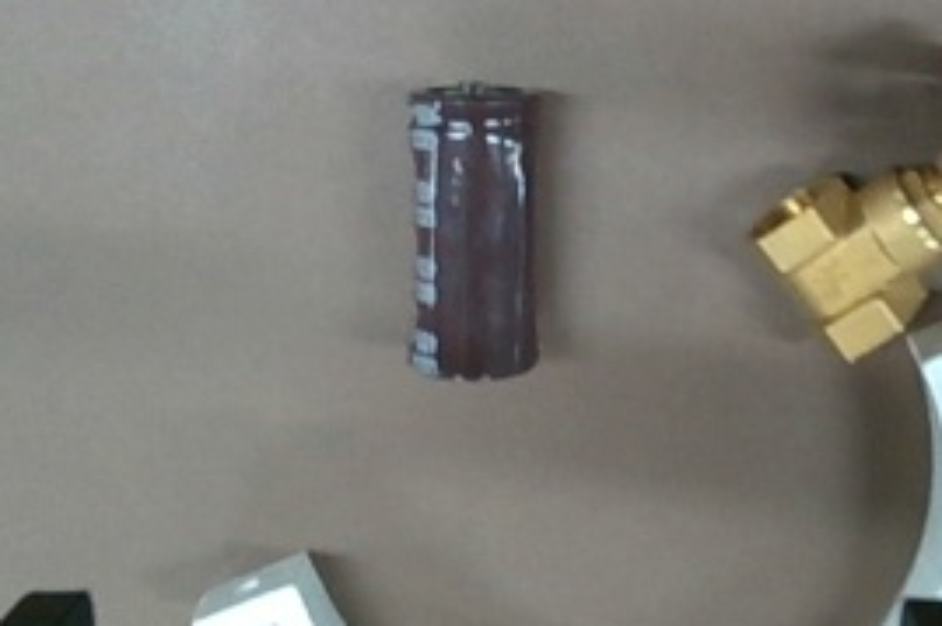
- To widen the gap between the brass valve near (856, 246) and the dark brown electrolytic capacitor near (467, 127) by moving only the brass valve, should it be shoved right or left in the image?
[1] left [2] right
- 2
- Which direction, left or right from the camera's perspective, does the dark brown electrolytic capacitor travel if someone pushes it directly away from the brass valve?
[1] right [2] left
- 2
